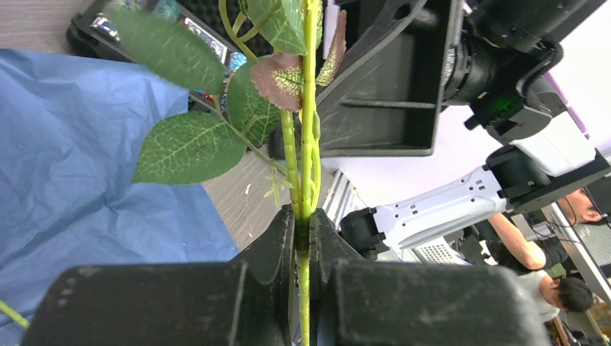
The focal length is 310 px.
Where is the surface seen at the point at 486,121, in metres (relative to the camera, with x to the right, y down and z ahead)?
(0.150, -0.043, 0.256)

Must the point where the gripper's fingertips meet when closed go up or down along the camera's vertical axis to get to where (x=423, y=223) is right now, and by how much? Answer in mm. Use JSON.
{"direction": "down", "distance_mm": 62}

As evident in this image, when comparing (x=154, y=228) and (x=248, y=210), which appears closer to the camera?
(x=154, y=228)

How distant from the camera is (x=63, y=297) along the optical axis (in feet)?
0.104

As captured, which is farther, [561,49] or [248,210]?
[248,210]

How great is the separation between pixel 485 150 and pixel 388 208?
0.375m

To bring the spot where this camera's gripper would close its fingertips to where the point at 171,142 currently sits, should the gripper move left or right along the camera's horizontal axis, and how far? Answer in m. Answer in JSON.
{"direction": "left", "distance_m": 0.048}

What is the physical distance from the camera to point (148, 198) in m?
0.404

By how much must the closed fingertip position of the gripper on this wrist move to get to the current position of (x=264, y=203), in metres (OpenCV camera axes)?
(-0.074, 0.037, 0.429)

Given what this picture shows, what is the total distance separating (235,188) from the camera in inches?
21.38

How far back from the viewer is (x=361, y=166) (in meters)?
0.857

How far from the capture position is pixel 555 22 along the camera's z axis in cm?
19.2

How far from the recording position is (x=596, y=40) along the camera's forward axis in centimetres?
51.0

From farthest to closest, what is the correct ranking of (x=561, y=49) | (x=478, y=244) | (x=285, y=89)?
(x=478, y=244)
(x=561, y=49)
(x=285, y=89)

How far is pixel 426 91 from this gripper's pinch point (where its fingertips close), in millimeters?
85

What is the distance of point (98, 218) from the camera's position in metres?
0.349

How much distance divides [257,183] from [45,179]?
1.095 ft

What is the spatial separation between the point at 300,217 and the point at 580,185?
0.465 metres

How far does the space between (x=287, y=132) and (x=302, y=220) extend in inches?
1.47

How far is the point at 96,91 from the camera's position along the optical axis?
36.6 cm

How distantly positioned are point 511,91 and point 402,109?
143 mm

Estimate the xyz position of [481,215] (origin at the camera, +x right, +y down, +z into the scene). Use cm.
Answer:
(27.0, 6.4, 47.4)

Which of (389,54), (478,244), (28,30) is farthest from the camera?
(478,244)

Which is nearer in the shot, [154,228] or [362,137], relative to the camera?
[362,137]

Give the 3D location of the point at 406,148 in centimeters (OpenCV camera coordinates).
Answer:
(5.0, -1.3, 15.4)

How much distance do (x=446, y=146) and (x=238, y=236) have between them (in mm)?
552

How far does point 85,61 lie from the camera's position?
0.355 metres
